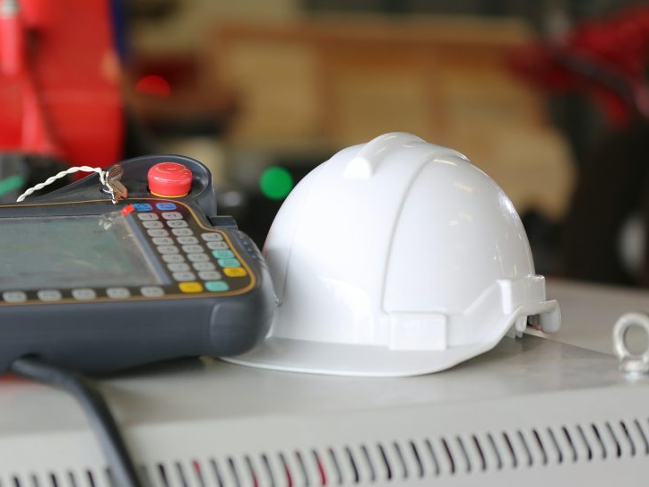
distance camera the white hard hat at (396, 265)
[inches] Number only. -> 51.0
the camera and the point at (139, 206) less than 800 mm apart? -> Nope.
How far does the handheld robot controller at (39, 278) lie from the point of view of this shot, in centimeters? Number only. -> 120.5
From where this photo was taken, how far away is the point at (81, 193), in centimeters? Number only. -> 138.1
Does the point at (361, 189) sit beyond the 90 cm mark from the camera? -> Yep.
